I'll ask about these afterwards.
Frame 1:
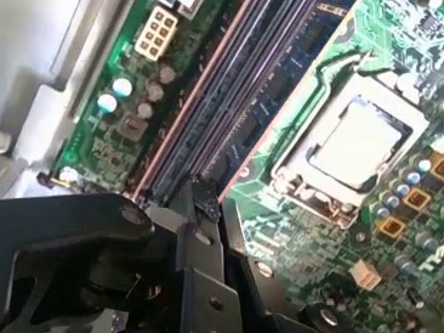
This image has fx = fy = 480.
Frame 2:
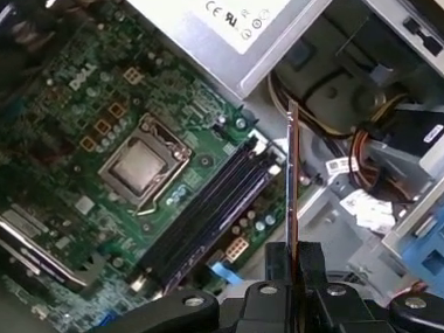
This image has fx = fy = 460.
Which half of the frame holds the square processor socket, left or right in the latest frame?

left

